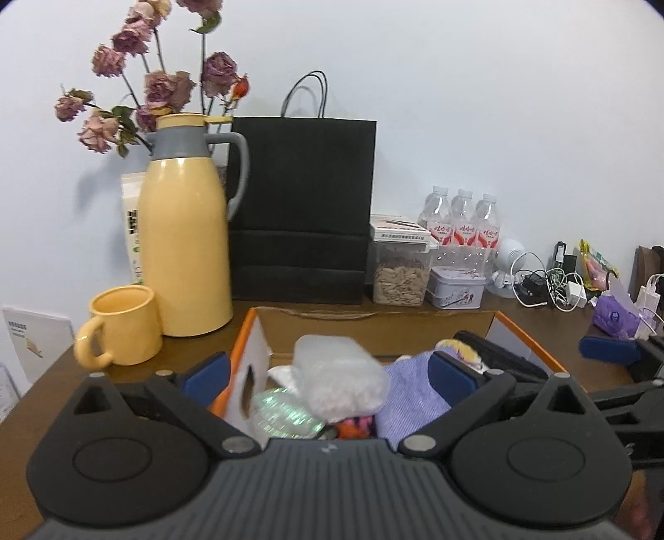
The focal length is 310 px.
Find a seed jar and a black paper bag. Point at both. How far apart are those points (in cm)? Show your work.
Seed jar: at (400, 274), depth ≈ 54.3 cm
Black paper bag: at (302, 208), depth ≈ 51.5 cm
Gap across the image ≈ 20.4 cm
Depth gap = 54.3 - 51.5 = 2.8 cm
Straight-line distance = √(gap across the image² + depth gap²) = √(20.4² + 2.8²) = 20.6 cm
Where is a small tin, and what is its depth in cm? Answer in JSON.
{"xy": [457, 291], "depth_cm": 55.3}
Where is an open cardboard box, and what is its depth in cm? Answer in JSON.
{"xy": [374, 332], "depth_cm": 38.1}
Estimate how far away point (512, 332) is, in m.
0.34
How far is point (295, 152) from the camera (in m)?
0.49
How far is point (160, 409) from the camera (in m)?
0.07
